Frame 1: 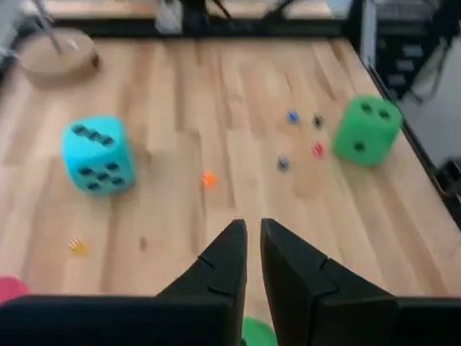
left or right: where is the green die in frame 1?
right
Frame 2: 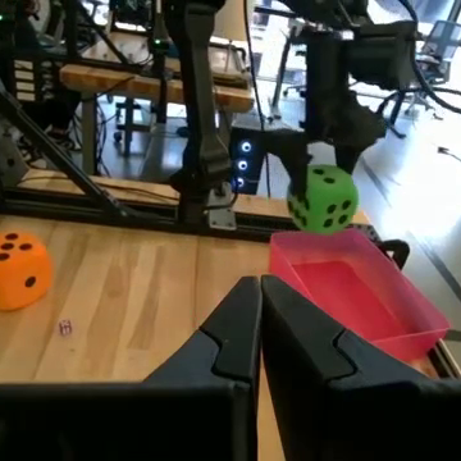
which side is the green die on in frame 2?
right
